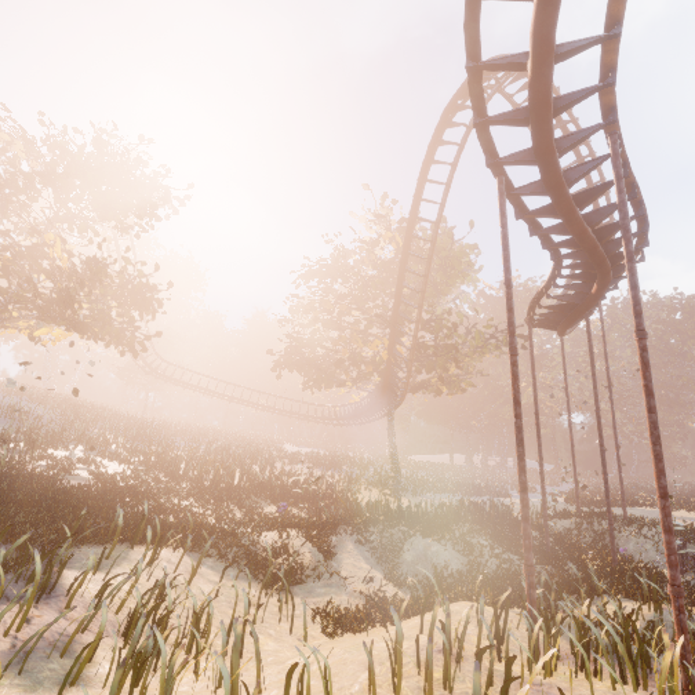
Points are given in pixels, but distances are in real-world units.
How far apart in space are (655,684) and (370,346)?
19.9 metres

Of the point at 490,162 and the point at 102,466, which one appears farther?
the point at 102,466

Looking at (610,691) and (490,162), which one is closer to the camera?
(610,691)

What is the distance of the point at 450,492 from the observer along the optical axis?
3829cm

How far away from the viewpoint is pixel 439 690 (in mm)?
5578

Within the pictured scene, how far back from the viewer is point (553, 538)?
60.5ft

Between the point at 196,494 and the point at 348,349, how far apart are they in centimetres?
1391

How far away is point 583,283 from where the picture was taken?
46.4 feet

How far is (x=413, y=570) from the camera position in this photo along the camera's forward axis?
1395 cm

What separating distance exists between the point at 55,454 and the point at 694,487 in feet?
202

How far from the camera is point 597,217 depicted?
1018 centimetres

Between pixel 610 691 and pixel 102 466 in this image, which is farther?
pixel 102 466

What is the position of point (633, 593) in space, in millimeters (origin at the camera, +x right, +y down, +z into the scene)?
(7856, 6795, 12015)

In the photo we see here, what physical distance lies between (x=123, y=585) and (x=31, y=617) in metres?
1.80

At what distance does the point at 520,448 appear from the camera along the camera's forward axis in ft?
27.2

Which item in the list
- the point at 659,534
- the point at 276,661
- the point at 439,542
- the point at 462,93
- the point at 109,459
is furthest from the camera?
the point at 109,459

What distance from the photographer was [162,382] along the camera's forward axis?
52419 millimetres

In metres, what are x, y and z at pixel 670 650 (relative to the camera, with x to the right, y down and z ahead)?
(3.72, 3.50, 5.01)

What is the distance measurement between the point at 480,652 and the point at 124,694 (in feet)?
15.4

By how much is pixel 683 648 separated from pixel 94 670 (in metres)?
8.48

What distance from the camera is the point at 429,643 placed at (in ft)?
17.5

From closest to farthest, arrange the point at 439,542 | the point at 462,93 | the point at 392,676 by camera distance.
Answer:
the point at 392,676 < the point at 439,542 < the point at 462,93

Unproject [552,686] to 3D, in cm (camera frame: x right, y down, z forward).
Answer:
(286, 475, 603)
